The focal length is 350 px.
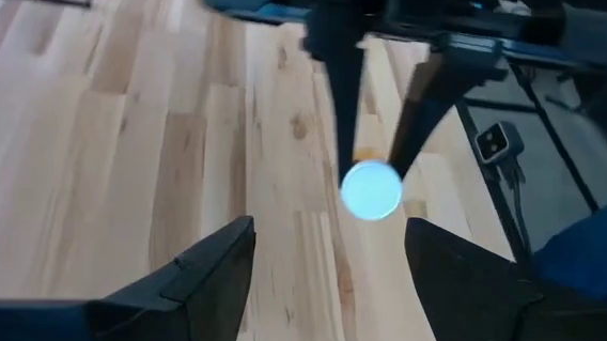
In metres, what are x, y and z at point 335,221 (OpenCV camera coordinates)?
(0.034, 0.056, 0.375)

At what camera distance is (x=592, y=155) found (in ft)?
6.22

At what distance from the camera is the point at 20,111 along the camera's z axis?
347mm

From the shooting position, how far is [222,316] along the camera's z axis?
75 mm

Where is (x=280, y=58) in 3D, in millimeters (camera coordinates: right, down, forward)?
(-32, -158, 488)

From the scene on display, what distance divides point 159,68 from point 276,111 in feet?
0.49

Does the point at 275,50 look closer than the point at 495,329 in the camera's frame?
No

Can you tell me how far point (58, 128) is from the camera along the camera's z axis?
348 mm

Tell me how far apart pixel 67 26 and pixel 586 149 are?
2.40 meters

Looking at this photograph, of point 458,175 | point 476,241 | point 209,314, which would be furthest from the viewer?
point 458,175

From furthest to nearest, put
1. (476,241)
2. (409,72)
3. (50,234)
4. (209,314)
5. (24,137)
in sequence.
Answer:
(409,72), (476,241), (24,137), (50,234), (209,314)

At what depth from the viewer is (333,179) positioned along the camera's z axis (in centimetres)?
40.4

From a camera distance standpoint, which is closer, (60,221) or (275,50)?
(60,221)

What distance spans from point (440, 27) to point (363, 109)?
1.064 ft

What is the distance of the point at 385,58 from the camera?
1.808 feet

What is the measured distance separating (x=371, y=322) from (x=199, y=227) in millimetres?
189

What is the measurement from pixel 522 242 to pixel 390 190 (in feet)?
1.24

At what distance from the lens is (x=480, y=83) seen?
159mm

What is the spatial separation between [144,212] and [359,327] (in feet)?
0.76

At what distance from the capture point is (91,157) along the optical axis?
34.2cm

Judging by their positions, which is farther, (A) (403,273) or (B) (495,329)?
(A) (403,273)

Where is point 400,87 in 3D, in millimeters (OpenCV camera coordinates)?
(146, -126, 522)

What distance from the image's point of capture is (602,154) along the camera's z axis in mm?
1883
